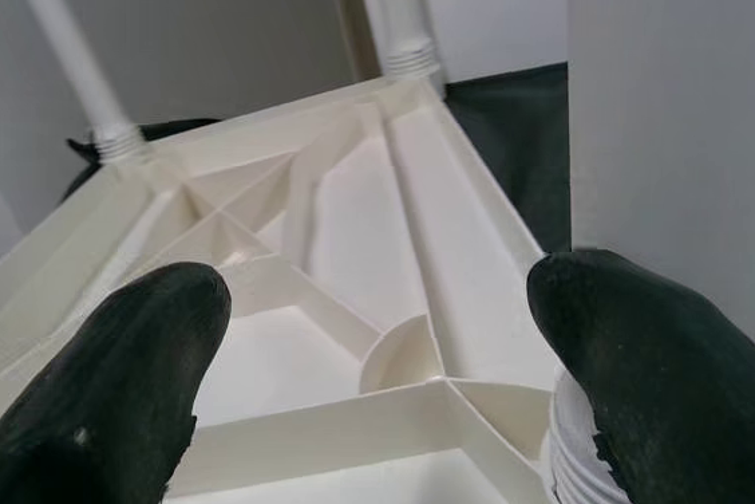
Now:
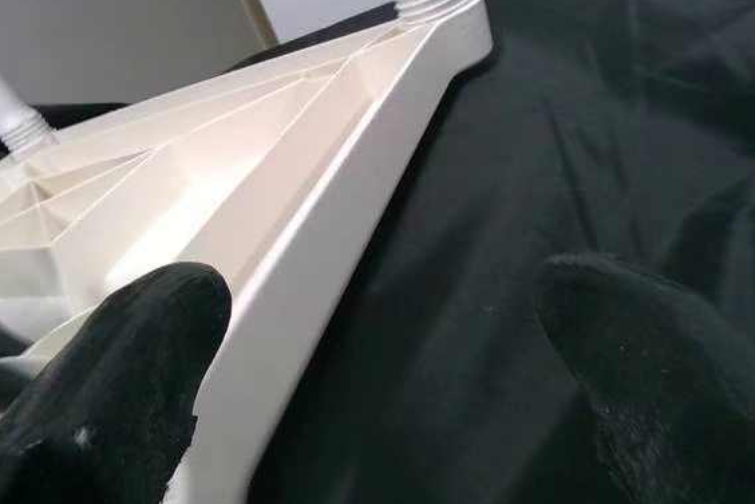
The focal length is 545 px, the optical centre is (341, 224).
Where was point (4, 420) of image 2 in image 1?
on the gripper
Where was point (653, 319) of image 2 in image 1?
on the gripper
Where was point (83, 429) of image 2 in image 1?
on the gripper
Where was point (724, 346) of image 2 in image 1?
on the gripper
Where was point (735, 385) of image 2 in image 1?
on the gripper
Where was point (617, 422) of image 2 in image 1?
on the gripper
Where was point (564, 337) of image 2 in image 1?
on the gripper
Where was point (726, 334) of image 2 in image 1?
on the gripper
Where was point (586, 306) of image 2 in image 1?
on the gripper
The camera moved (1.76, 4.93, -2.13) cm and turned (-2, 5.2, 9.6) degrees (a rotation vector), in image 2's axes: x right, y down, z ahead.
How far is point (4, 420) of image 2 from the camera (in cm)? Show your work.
In image 1: it moves with the camera, so can't triangulate
Estimated depth ≈ 6.1 cm
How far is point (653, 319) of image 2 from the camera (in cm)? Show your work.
In image 1: it moves with the camera, so can't triangulate
Estimated depth ≈ 7.0 cm
